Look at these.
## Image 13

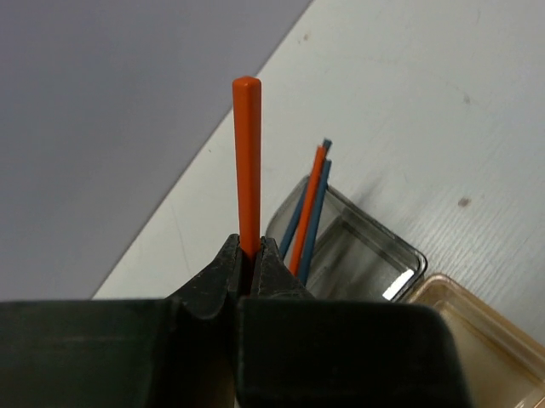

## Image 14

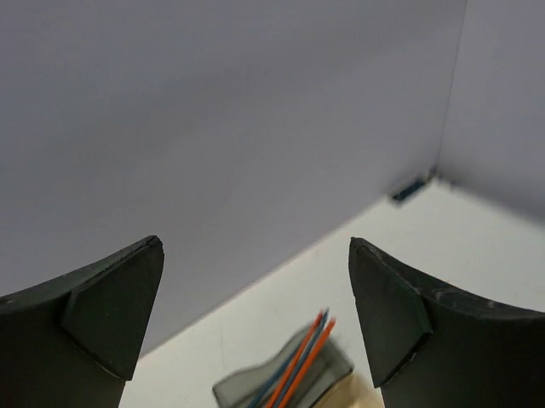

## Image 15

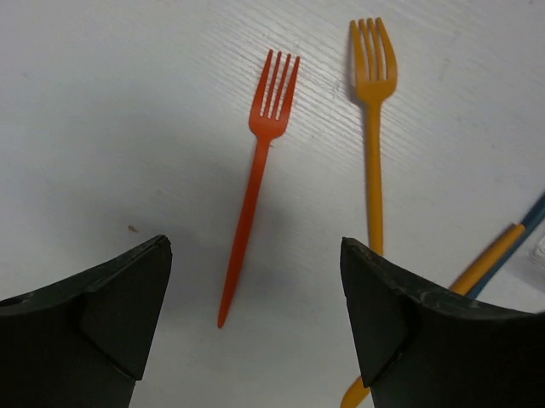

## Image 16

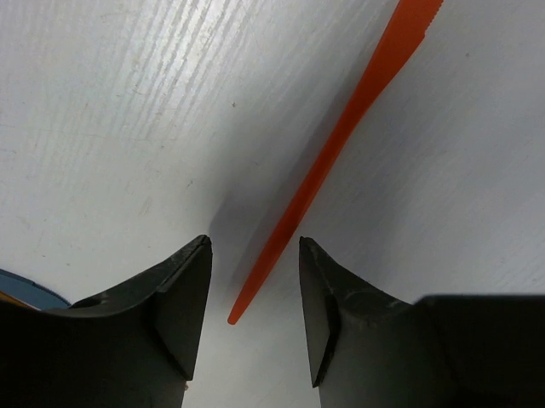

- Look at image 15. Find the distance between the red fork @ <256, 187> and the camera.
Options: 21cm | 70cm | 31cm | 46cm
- 21cm
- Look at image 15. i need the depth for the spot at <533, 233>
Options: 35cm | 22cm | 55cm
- 22cm
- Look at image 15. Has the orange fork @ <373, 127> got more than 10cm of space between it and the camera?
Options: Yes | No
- Yes
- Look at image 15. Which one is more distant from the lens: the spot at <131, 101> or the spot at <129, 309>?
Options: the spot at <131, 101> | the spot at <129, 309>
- the spot at <131, 101>
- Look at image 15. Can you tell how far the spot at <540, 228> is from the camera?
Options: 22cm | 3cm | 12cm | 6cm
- 22cm
